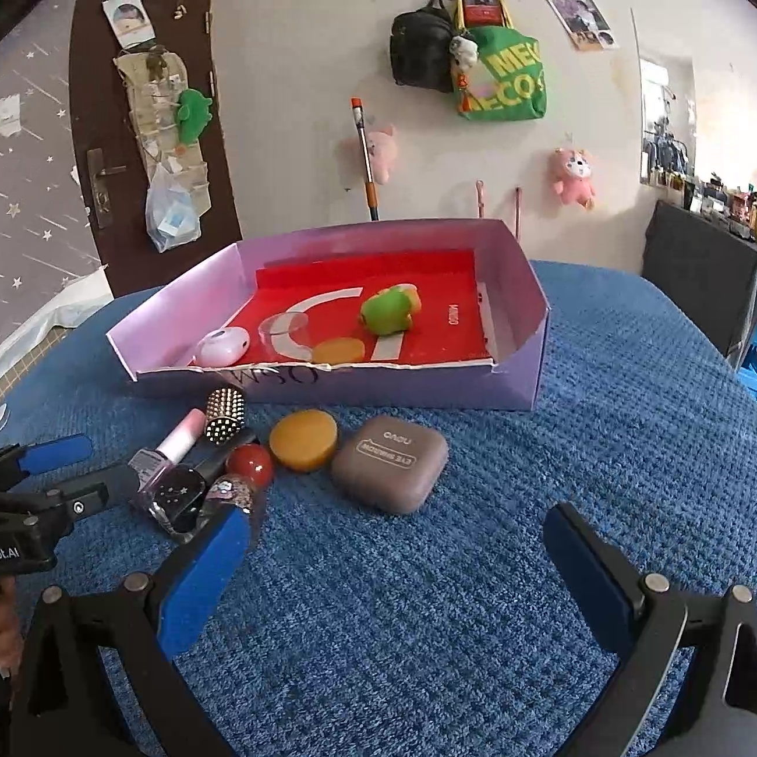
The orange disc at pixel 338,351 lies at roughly 24 centimeters from the camera.
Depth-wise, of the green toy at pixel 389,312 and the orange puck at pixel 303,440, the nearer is the orange puck.
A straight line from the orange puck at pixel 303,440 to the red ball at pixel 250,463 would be 3 centimeters long.
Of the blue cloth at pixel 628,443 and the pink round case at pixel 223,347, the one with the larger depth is the pink round case.
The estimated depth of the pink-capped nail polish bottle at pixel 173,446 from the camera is 19 centimeters.
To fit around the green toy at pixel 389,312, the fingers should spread 5 centimeters.
